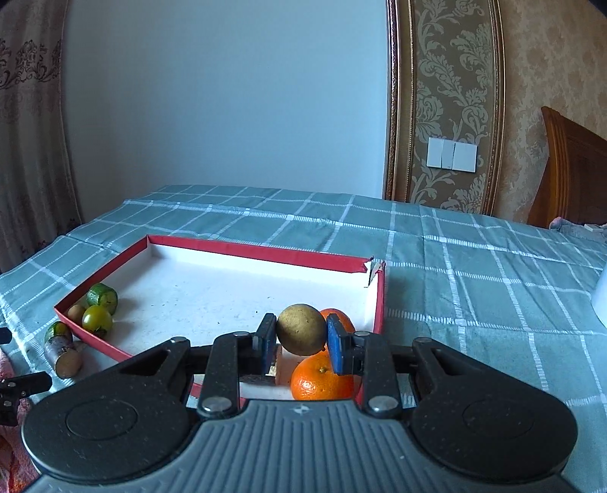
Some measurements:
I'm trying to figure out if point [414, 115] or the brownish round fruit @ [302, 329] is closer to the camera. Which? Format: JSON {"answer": "brownish round fruit @ [302, 329]"}
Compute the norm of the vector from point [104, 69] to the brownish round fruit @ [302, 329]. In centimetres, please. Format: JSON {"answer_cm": 118.5}
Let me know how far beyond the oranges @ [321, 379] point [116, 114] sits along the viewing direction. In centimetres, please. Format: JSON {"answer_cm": 62.0}
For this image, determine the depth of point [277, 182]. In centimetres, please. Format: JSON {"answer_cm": 88.2}
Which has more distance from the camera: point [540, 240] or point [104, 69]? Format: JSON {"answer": "point [104, 69]"}
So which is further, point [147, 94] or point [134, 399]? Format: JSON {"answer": "point [147, 94]"}
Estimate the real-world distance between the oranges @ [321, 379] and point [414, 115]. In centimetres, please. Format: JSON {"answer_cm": 77.0}
